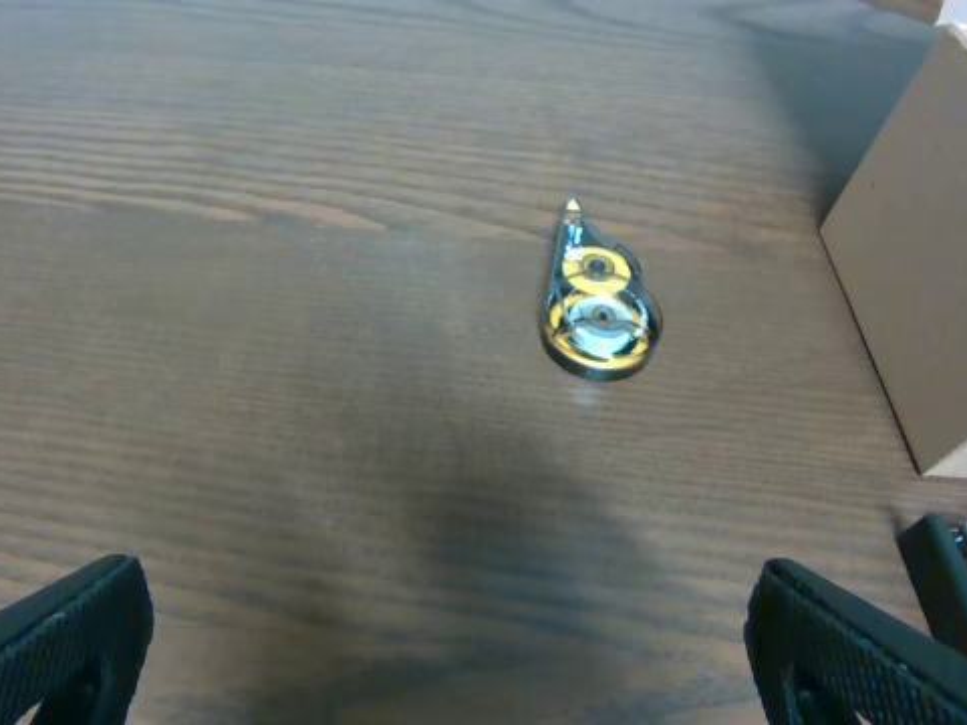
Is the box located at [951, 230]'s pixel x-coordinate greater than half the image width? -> yes
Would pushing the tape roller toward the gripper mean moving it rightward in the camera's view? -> no
